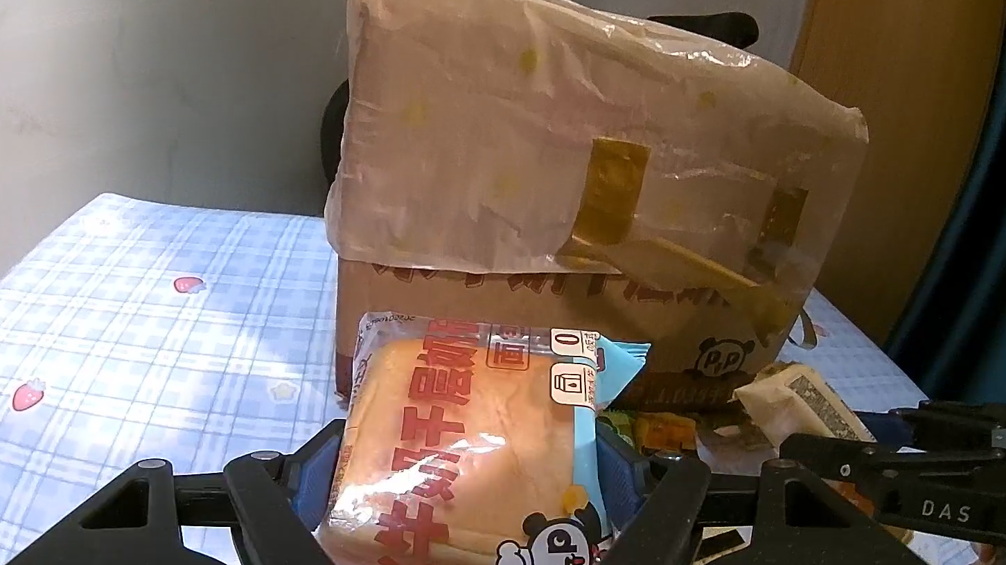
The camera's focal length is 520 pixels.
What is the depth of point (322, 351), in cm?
33.0
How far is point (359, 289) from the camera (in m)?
0.250
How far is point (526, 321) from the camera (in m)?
0.270
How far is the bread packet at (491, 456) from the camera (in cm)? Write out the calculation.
Physical size ≈ 6.7 cm
Endpoints: (346, 428), (597, 477)
Size in pixels = √((597 - 346)² + (477 - 428)²) = 256 px
Depth = focal length × physical size / size in pixels = 520 × 6.7 / 256 = 13.6 cm
